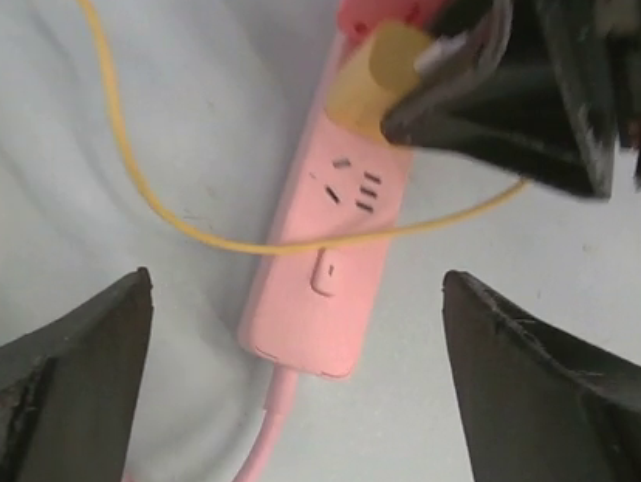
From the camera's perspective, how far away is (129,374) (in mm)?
129

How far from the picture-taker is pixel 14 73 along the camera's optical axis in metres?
0.231

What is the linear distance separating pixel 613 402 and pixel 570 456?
1.1cm

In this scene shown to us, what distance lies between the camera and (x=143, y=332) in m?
0.140

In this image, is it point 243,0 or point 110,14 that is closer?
point 110,14

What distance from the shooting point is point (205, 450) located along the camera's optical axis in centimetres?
23.8

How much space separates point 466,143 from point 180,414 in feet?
0.487

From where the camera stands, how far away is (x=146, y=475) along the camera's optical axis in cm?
22.9

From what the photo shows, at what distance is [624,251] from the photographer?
33.0cm

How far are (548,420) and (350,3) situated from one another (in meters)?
0.192

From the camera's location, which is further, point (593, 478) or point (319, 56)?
point (319, 56)

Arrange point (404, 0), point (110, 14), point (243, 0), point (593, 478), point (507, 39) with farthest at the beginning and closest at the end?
point (243, 0)
point (110, 14)
point (404, 0)
point (507, 39)
point (593, 478)

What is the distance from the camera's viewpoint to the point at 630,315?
0.325 meters

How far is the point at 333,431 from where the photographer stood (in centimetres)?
25.8

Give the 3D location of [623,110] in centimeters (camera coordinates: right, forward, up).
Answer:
(7.8, 15.7, 3.4)

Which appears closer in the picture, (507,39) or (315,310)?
(507,39)

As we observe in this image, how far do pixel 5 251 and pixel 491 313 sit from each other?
7.28 inches

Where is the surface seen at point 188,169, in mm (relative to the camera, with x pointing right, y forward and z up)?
(-56, 251, 30)

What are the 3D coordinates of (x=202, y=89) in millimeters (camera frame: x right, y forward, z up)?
(-51, 258, 66)

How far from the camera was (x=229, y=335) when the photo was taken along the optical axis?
0.813 ft

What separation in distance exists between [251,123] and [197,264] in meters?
0.067

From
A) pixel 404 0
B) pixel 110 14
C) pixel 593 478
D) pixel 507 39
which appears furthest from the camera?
pixel 110 14

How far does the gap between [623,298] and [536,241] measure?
61mm
